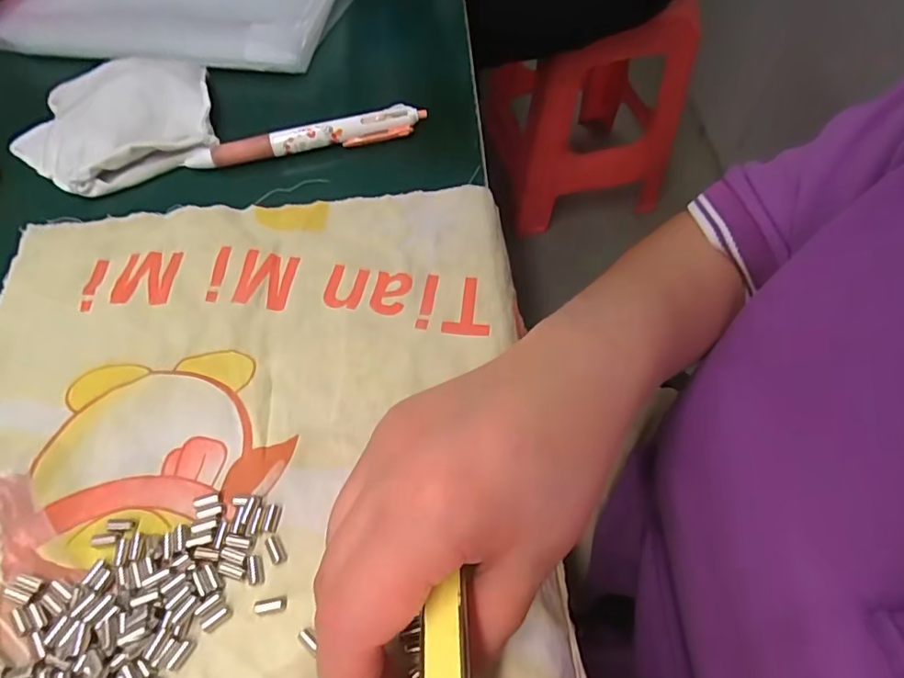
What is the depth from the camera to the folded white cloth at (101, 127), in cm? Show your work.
Opposite edges: (10, 151), (210, 100)
Physical span across the line of sight ≈ 12.6 cm
Apparent span = √((210 - 10)² + (151 - 100)²) = 206 px
Focal length ≈ 550 px
Distance = focal length × physical span / apparent span = 550 × 12.6 / 206 = 33.6 cm
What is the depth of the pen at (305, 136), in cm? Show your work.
Opposite edges: (186, 166), (427, 112)
Physical span across the line of sight ≈ 14.8 cm
Apparent span = √((427 - 186)² + (166 - 112)²) = 247 px
Distance = focal length × physical span / apparent span = 550 × 14.8 / 247 = 33.0 cm
